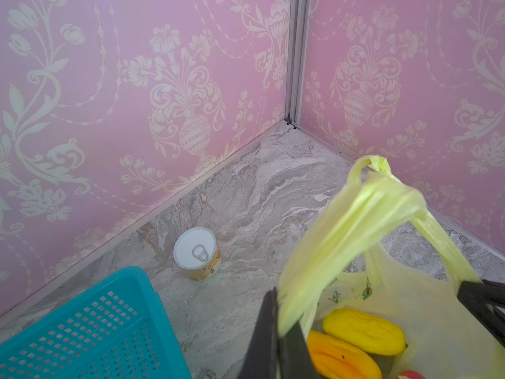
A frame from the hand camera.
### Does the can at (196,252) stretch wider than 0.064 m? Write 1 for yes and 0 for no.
1

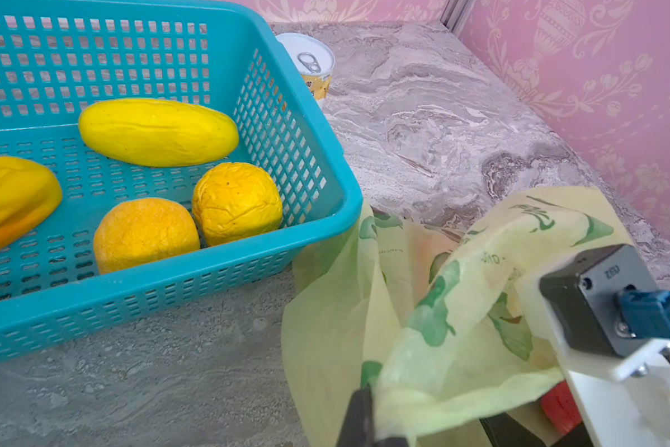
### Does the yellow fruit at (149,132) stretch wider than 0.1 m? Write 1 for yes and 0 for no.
0

